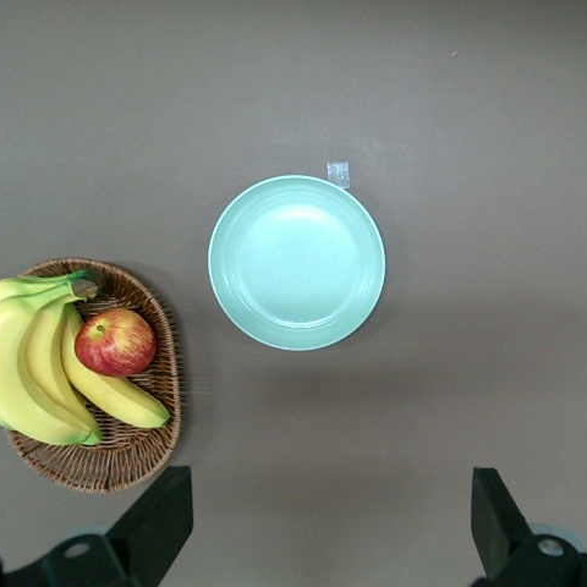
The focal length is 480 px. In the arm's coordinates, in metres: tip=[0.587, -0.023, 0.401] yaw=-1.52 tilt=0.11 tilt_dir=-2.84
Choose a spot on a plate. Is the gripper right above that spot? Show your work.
Plate: pixel (295, 256)
Where the gripper would land: (345, 286)
Offset right in the picture ≈ -0.057 m
Offset up in the picture ≈ 0.036 m
Picture right, in the arm's axes = (cos(yaw), sin(yaw)) = (cos(-1.52), sin(-1.52)) = (0.051, -0.999)
Picture up, in the arm's axes = (-sin(yaw), cos(yaw)) = (0.999, 0.051)
Move = offset right × picture right + offset up × picture up = -0.057 × (0.051, -0.999) + 0.036 × (0.999, 0.051) = (0.033, 0.059) m
Goal = tip + move = (0.587, -0.023) + (0.033, 0.059) = (0.620, 0.036) m
Length of the move = √(0.033² + 0.059²) = 0.068 m
Lined up (within 0.02 m)? 0.068 ≥ 0.02, so no
